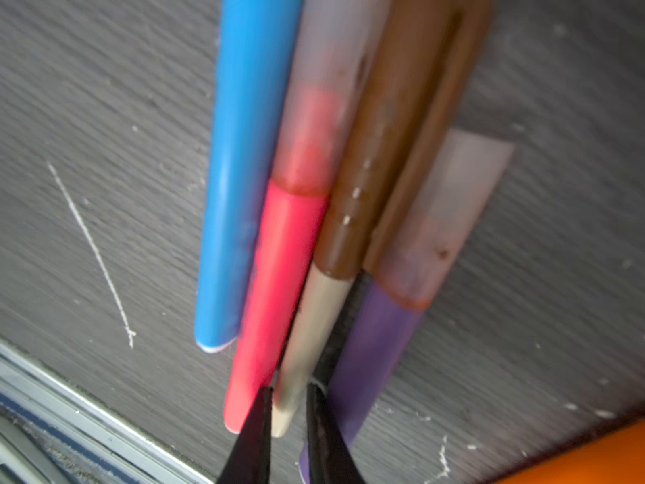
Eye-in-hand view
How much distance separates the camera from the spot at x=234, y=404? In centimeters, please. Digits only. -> 9.5
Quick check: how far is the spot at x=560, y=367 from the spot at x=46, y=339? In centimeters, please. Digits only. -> 21.7
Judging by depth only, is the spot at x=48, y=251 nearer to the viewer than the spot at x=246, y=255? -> no
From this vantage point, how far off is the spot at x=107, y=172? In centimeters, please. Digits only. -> 8.0
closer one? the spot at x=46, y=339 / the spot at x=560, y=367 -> spot at x=560, y=367
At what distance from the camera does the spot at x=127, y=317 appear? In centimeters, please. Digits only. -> 10.8
